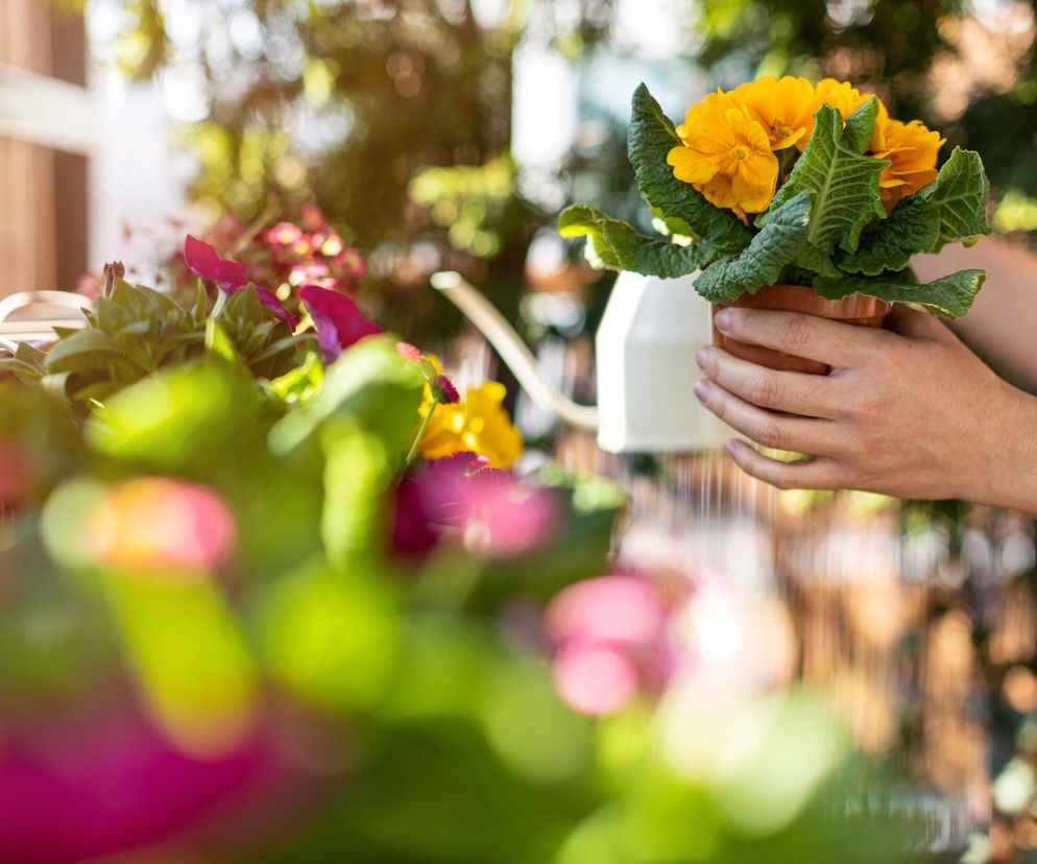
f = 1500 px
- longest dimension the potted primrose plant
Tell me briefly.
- I'd guess 22.7 cm.
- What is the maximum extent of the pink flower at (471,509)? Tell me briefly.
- around 5.4 cm
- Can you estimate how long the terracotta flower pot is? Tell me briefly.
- I'd put the terracotta flower pot at 10.6 cm.
